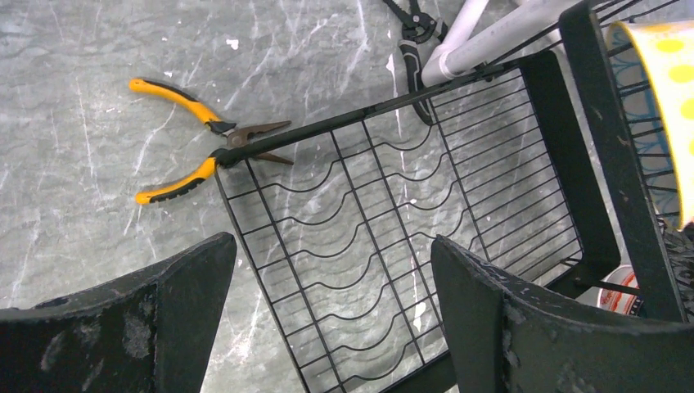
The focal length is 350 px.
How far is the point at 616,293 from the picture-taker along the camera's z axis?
42.3 cm

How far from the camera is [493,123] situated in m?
0.463

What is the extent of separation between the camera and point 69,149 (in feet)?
1.010

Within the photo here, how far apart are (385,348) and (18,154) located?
39.6 centimetres

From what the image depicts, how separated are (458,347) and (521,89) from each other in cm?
46.5

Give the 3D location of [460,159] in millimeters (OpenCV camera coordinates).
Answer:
(144, -50, 444)

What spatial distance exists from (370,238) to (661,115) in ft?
0.917

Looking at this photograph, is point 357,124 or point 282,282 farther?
point 357,124

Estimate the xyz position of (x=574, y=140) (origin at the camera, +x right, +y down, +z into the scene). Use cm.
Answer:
(28.1, -7.1, 42.9)

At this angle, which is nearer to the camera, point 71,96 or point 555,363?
point 555,363

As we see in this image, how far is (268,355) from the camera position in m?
0.356

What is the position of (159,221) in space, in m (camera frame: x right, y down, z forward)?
(-0.175, 0.021, 0.329)

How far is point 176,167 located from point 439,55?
0.978 feet

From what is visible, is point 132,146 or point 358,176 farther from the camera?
point 358,176

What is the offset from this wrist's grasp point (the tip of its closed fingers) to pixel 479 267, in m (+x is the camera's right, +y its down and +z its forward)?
(0.046, 0.003, -0.044)

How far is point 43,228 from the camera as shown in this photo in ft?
0.982

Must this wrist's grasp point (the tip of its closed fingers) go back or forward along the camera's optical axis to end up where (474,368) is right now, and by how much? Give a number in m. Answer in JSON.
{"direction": "back", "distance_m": 0.050}

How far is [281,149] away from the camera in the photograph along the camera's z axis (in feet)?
1.211

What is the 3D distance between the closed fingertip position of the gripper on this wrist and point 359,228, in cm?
24.6

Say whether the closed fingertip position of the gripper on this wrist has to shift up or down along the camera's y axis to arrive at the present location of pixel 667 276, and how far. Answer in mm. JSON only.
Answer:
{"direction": "down", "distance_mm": 24}

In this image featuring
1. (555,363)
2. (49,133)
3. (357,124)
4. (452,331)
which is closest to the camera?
(555,363)

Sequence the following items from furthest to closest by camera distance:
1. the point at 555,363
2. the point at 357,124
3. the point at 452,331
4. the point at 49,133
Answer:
the point at 357,124, the point at 49,133, the point at 452,331, the point at 555,363

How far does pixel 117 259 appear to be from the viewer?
12.45 inches

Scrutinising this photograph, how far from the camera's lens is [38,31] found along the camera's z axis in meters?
0.305

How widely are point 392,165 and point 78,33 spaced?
1.079ft

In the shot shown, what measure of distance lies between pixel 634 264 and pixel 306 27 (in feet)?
1.178

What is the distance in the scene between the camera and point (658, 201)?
17.9cm
